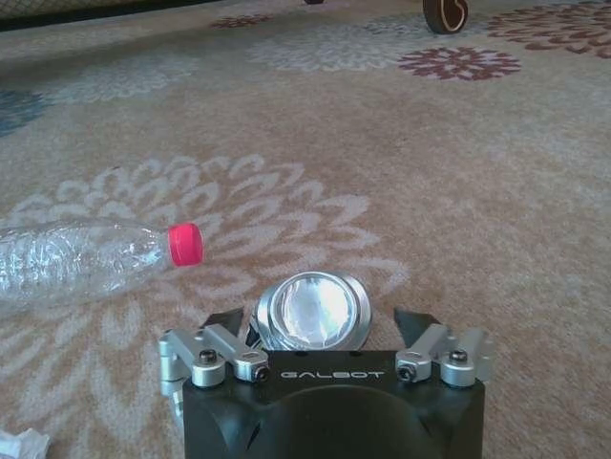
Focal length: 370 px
Operator: Estimate how far from the lens point 49,188 is. (in meters) No need to be exact. Reply in plain English.
Robot: The camera is 0.43 meters from point 49,188.
Operator: is the camera less than 0.1 meters away from point 510,222
Answer yes or no.
Robot: no
Operator: Give me the range from the camera to point 523,168. (in meters) No need to be exact. Reply in plain English.
Robot: About 0.38 meters.
Operator: I want to know how far point 497,282 is from the camera. (in meters) No need to be exact. Reply in plain English.
Robot: It's about 0.27 meters away.
Operator: Can you measure point 523,168 to point 497,282, in meters? No need to be exact. Reply in plain English.
Robot: About 0.17 meters, straight-line.
